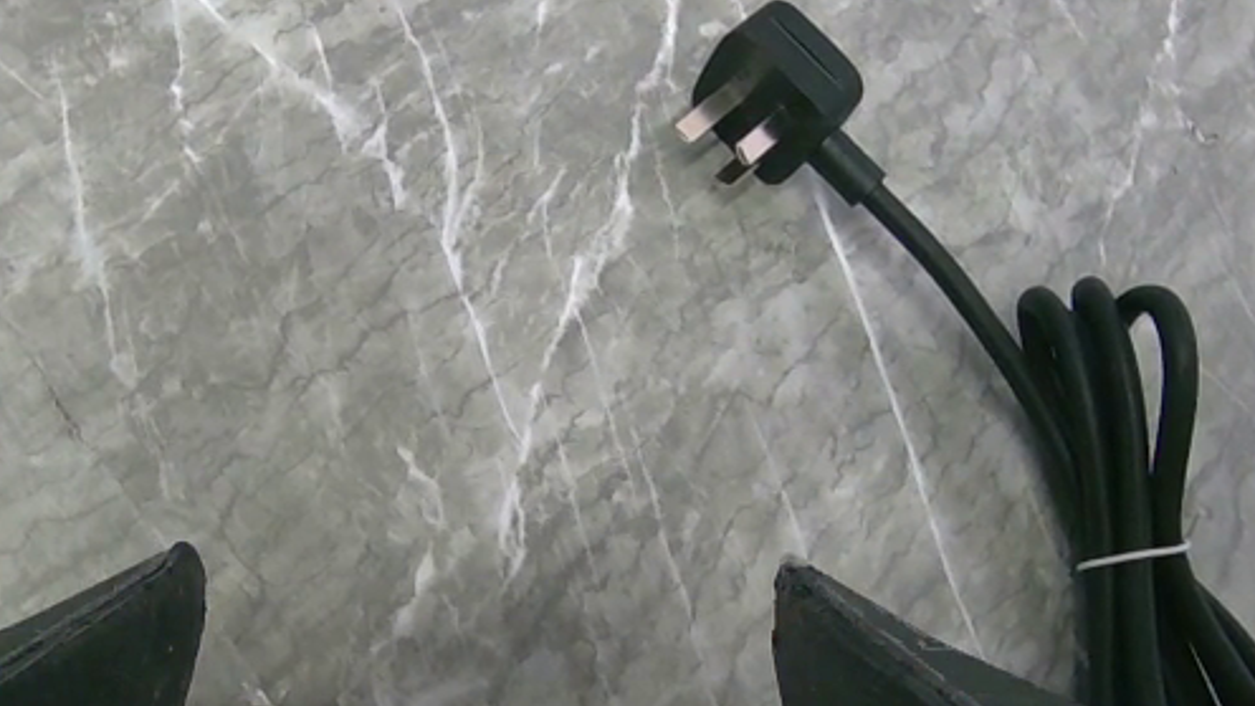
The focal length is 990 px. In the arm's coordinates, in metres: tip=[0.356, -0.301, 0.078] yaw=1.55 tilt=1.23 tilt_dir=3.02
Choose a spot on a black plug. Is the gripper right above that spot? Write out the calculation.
Black plug: pixel (778, 89)
Spot straight below the gripper: (411, 643)
Error right in the picture ≈ 0.076 m
Error up in the picture ≈ 0.133 m
Picture right, in the arm's axes = (cos(yaw), sin(yaw)) = (cos(1.55), sin(1.55)) = (0.021, 1.000)
Picture up, in the arm's axes = (-sin(yaw), cos(yaw)) = (-1.000, 0.021)
Move = error right * picture right + error up * picture up = 0.076 * (0.021, 1.000) + 0.133 * (-1.000, 0.021) = (-0.131, 0.079) m
Target = tip + move = (0.356, -0.301) + (-0.131, 0.079) = (0.225, -0.222) m
Distance to move = sqrt((-0.131)^2 + 0.079^2) = 0.153 m
Lined up (within 0.02 m)? 0.153 >= 0.02, so no
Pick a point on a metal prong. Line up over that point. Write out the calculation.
Metal prong: pixel (717, 105)
Spot straight below the gripper: (411, 643)
Error right in the picture ≈ 0.067 m
Error up in the picture ≈ 0.135 m
Picture right, in the arm's axes = (cos(yaw), sin(yaw)) = (cos(1.55), sin(1.55)) = (0.021, 1.000)
Picture up, in the arm's axes = (-sin(yaw), cos(yaw)) = (-1.000, 0.021)
Move = error right * picture right + error up * picture up = 0.067 * (0.021, 1.000) + 0.135 * (-1.000, 0.021) = (-0.134, 0.070) m
Target = tip + move = (0.356, -0.301) + (-0.134, 0.070) = (0.222, -0.231) m
Distance to move = sqrt((-0.134)^2 + 0.070^2) = 0.151 m
Lined up before moving (within 0.02 m)? 0.151 >= 0.02, so no
